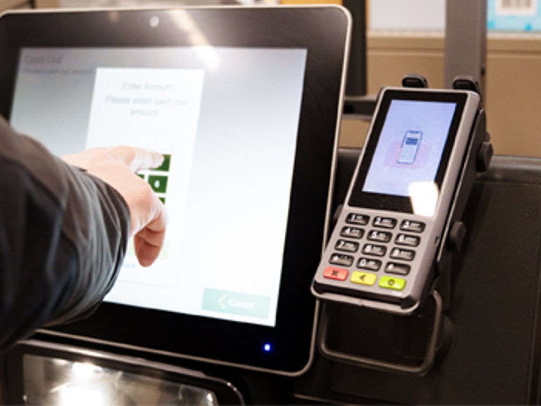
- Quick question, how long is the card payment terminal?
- approximately 17.1 cm
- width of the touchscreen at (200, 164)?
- approximately 27.7 cm
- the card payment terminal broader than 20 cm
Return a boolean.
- false
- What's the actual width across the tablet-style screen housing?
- approximately 32.4 cm
